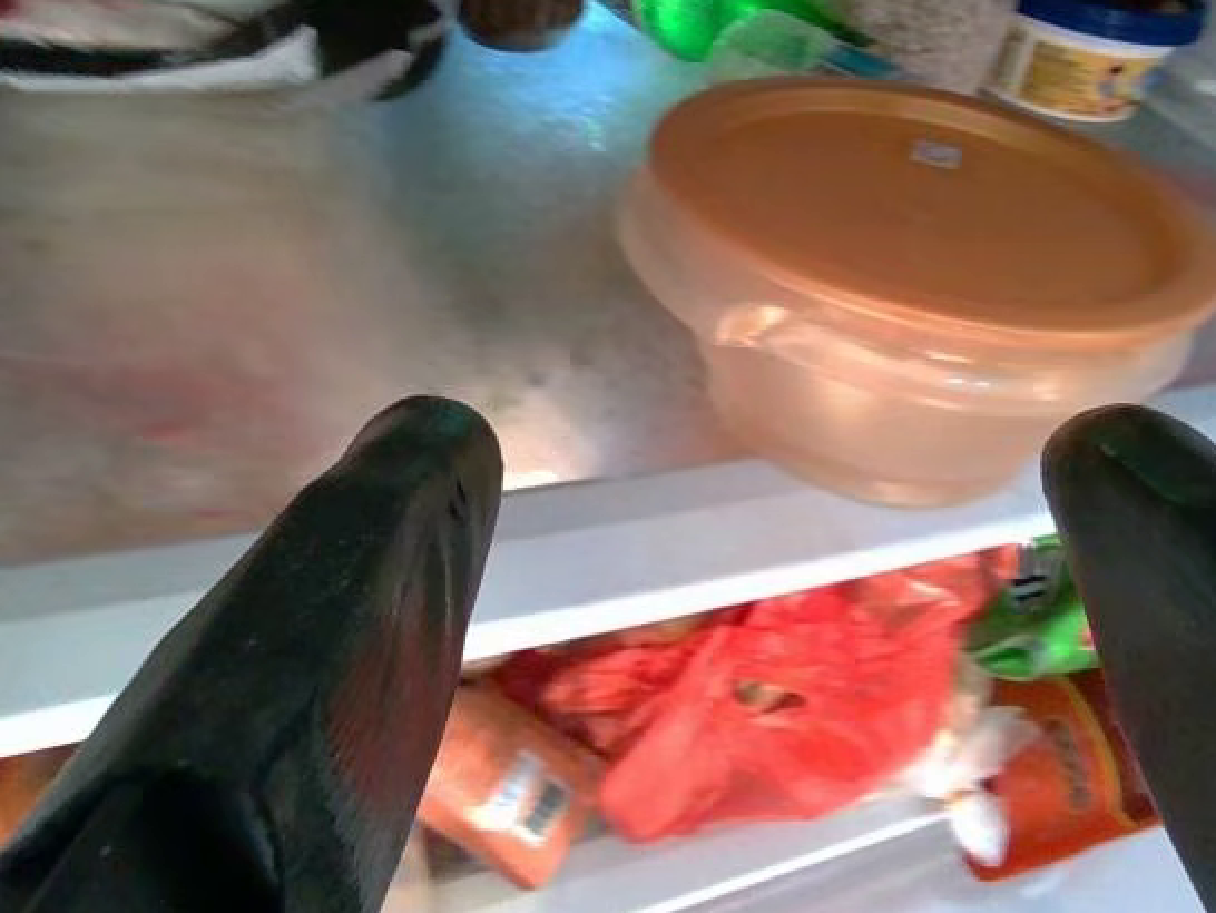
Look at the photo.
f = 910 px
| width of the orange container in scene (inches) | 4.7 |
